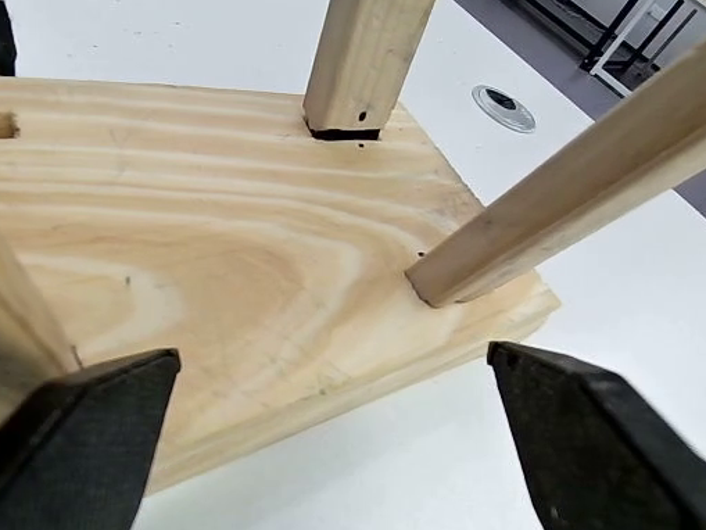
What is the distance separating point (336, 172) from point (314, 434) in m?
0.108

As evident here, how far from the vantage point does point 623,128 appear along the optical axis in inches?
3.86

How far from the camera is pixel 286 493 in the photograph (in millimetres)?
126

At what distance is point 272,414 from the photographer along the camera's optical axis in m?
0.115

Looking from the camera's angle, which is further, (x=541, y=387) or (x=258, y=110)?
(x=258, y=110)

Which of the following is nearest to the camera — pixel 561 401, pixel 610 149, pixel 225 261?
pixel 561 401

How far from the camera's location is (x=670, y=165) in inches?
3.69

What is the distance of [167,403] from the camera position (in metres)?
0.087

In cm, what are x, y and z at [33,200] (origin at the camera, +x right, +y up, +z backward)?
(-9.6, 1.9, -12.8)

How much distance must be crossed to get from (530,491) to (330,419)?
79 millimetres

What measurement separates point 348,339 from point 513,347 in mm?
58

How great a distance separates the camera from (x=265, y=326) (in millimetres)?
129

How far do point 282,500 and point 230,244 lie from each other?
84 mm

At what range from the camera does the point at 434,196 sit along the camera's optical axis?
198 millimetres

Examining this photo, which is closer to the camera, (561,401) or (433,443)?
(561,401)

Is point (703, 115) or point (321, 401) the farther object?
point (321, 401)

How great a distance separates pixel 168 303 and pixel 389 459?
3.58 inches

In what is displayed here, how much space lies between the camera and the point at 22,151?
0.138 m

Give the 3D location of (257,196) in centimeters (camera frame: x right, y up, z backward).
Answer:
(-3.6, 2.5, -16.1)

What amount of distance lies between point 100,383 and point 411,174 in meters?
0.164

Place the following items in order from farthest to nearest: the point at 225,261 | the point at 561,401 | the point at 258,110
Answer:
the point at 258,110 > the point at 225,261 > the point at 561,401

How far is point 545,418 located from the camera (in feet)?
0.246

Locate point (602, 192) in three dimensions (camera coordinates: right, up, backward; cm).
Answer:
(5.9, 1.7, -10.4)
